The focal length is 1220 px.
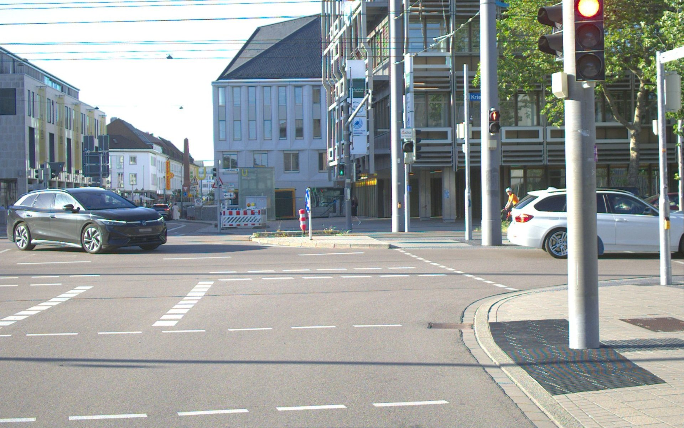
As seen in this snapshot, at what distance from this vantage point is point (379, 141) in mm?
66922

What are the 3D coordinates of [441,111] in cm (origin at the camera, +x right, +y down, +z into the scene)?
(603, -578, 7232)

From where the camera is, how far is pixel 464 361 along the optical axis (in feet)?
35.9

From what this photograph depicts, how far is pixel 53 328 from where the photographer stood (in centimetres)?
1328

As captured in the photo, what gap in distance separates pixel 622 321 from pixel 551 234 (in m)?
11.7

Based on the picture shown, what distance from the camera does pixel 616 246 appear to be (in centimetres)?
2539

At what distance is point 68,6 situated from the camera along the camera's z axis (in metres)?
33.6

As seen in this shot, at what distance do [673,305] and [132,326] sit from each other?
264 inches

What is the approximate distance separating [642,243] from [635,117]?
38.4 metres

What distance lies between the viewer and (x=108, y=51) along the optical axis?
3653 cm

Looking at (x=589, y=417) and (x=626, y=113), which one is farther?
(x=626, y=113)

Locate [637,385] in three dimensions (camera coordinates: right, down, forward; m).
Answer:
(2.25, 1.32, 9.24)

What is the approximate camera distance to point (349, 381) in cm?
975

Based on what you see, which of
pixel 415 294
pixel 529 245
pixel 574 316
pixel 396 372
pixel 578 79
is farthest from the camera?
pixel 578 79

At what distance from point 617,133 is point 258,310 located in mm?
55109

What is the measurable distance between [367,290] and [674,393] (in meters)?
9.77

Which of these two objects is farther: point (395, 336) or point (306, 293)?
point (306, 293)

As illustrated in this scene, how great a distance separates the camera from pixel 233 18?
122ft

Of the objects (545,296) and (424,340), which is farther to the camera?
(545,296)

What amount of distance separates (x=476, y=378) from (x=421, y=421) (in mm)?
1852

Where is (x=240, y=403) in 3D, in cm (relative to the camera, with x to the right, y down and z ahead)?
(-71, 137, 872)

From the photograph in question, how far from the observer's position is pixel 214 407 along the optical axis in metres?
8.57

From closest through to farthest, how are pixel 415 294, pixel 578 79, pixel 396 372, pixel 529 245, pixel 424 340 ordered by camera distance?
pixel 396 372, pixel 424 340, pixel 415 294, pixel 529 245, pixel 578 79
